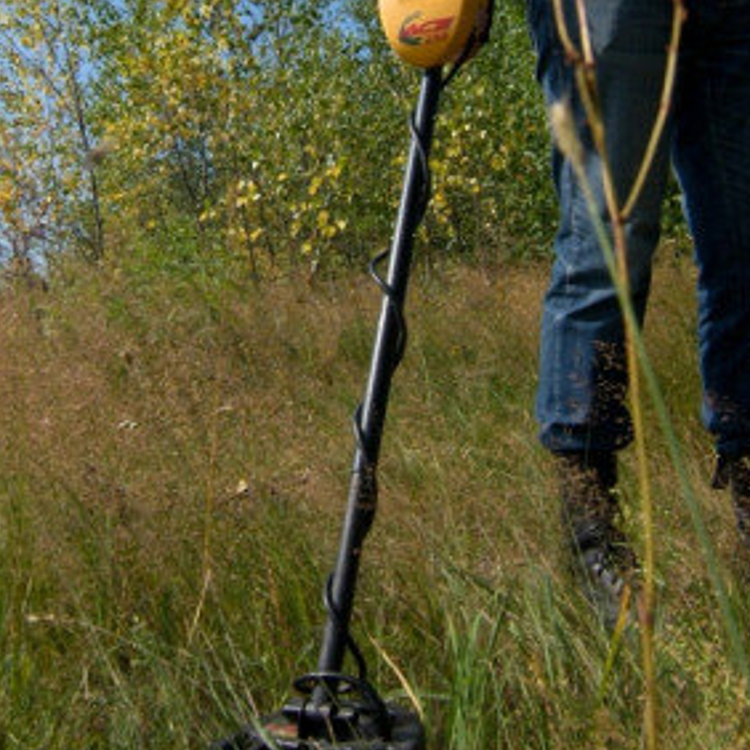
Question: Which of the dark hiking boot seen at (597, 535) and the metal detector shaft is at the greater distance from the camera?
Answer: the dark hiking boot

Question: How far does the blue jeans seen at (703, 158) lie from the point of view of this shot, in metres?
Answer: 1.62 m

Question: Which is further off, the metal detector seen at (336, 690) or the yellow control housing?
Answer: the yellow control housing

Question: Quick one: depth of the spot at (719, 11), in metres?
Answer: 1.57 m

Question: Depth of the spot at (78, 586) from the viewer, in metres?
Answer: 1.52 m

